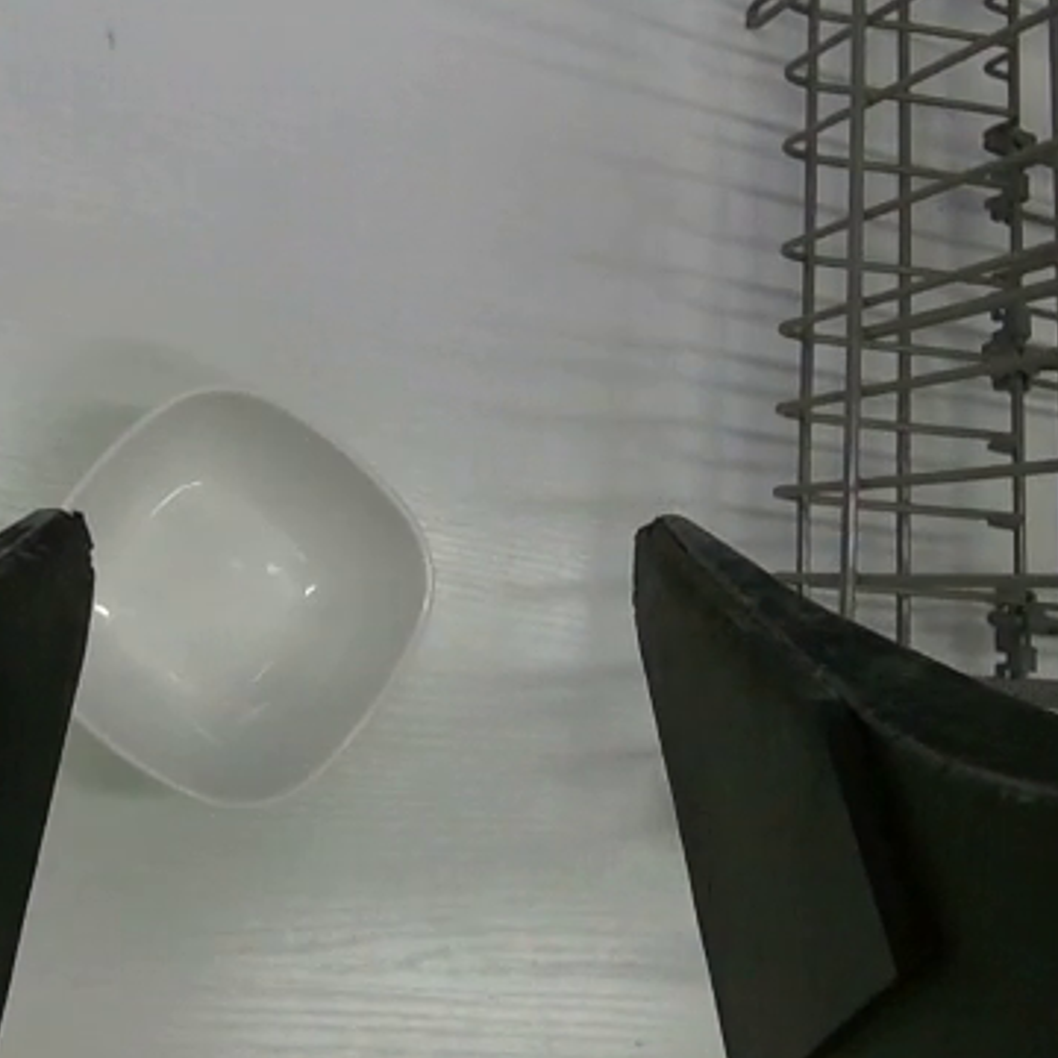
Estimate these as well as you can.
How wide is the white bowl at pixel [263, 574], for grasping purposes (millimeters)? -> Somewhere near 104 mm.
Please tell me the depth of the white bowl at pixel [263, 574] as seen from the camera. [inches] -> Roughly 14.0 in.
